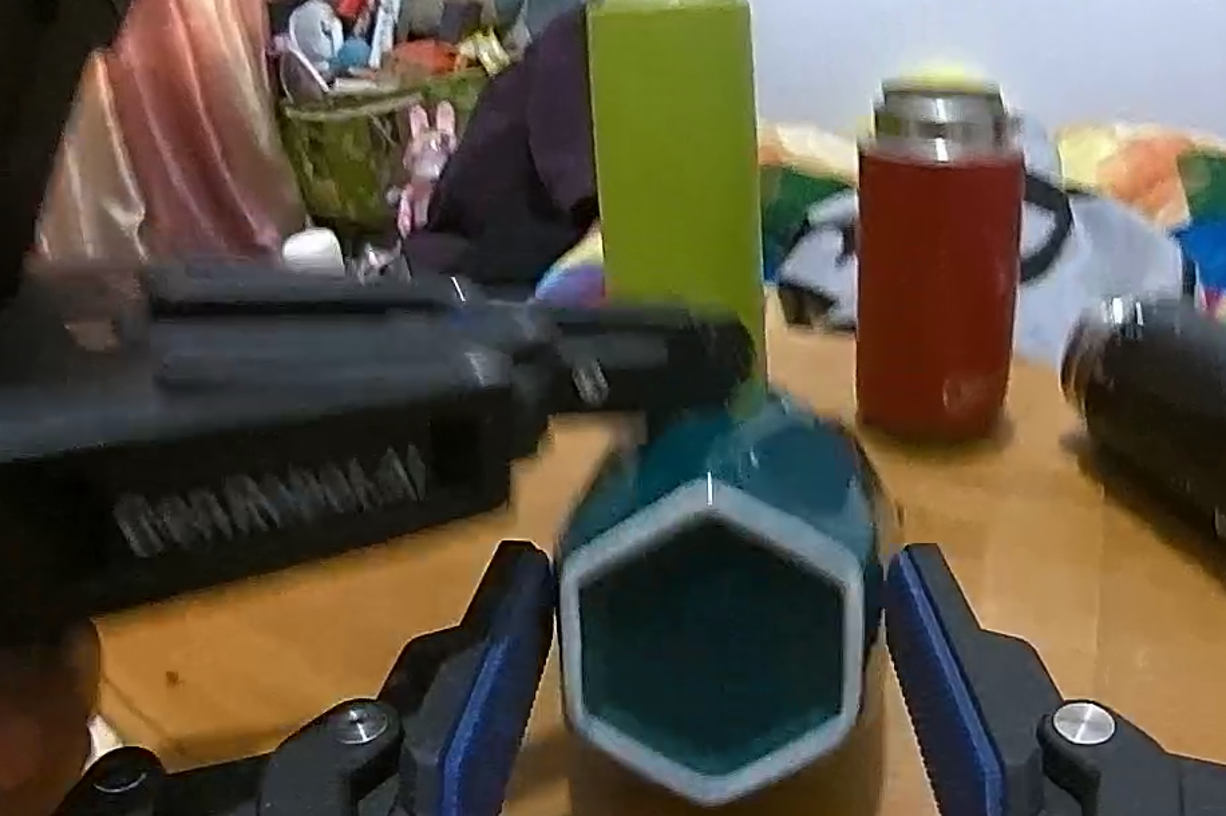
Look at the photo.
(1) A vertical partition drawn in the image halfway between the red flask and the green bottle @ (672,79) splits the picture in two. Which part holds the red flask: left or right?
Solution: Right.
(2) Measuring in pixels up from the bottom edge of the photo, is the green bottle @ (672,79) at a lesser height than the teal cup?
Solution: No.
(3) To put the red flask on the opposite side of the green bottle @ (672,79) in the camera's view, should it be moved right or left?
Solution: Left.
(4) Reading the image from its top edge downward, does the teal cup come after the green bottle @ (672,79)?
Solution: Yes.
